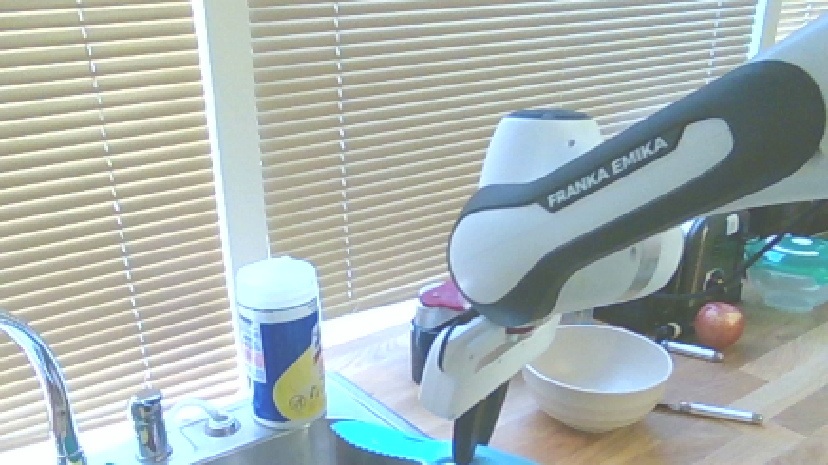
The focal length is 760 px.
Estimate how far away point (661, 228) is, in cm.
43.0
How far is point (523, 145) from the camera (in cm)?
59.1
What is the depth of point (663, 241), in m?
0.544
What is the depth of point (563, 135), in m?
0.581
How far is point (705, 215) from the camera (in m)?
0.422
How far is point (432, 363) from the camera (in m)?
0.644
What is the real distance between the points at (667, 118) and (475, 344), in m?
0.267
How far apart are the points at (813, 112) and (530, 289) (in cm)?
18.4
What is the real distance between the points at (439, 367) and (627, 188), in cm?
24.7
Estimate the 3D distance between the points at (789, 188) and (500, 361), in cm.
32.9
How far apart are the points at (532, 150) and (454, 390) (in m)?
0.205
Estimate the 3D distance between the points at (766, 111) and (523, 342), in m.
0.367
